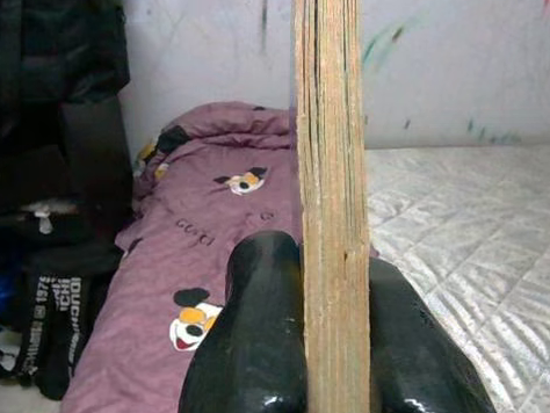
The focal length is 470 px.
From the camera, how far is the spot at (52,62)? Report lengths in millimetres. 870 millimetres
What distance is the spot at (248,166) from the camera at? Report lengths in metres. 1.147 metres
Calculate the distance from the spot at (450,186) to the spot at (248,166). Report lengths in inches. 18.8 inches
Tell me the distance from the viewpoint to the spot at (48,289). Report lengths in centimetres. 100.1 centimetres
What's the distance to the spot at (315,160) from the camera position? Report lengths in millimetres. 71 millimetres
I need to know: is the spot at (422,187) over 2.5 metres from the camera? No
